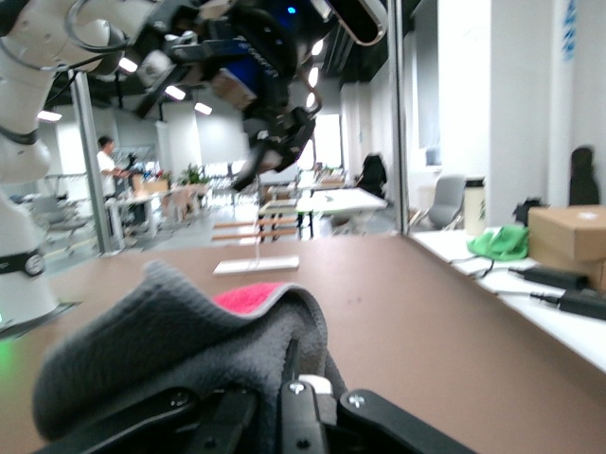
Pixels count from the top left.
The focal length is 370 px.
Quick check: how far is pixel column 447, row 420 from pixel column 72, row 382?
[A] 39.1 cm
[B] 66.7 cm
A
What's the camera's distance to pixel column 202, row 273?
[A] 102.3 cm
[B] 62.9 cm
A
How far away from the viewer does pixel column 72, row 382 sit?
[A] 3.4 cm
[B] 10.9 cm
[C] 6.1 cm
B
